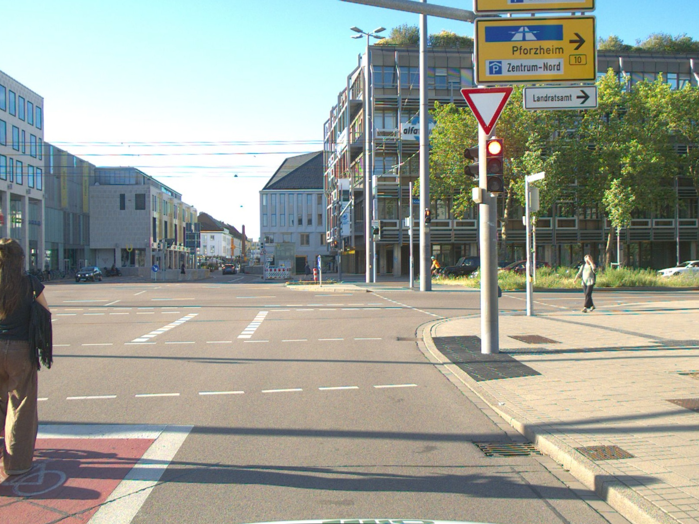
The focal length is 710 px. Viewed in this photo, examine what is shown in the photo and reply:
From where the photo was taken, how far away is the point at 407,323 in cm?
1644

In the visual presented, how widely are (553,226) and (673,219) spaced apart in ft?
40.4

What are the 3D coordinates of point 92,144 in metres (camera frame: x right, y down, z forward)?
(-12.04, -5.26, 32.84)

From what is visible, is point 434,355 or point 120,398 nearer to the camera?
point 120,398

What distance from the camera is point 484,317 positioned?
17714 millimetres

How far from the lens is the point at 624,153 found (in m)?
55.6

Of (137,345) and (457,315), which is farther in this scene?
(457,315)

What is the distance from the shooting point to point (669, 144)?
5981 centimetres

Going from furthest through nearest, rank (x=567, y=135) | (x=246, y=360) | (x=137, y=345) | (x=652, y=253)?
1. (x=652, y=253)
2. (x=567, y=135)
3. (x=137, y=345)
4. (x=246, y=360)

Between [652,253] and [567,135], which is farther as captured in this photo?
[652,253]

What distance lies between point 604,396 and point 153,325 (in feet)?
36.3

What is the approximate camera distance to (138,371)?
31.0 ft

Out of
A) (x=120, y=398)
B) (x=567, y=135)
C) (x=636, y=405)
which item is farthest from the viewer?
(x=567, y=135)

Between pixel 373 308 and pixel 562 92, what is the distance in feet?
36.6

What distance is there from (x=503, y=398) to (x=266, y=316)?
437 inches

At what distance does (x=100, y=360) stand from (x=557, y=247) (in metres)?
67.0

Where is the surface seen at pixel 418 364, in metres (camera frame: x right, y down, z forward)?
(1.00, 1.42, 10.23)

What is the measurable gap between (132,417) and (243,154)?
3084 centimetres

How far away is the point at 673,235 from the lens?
69.7 m

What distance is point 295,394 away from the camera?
314 inches

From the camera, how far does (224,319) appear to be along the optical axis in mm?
17583

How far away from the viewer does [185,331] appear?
14.5 m

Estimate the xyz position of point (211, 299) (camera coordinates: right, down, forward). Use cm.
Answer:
(-493, 129, 2513)
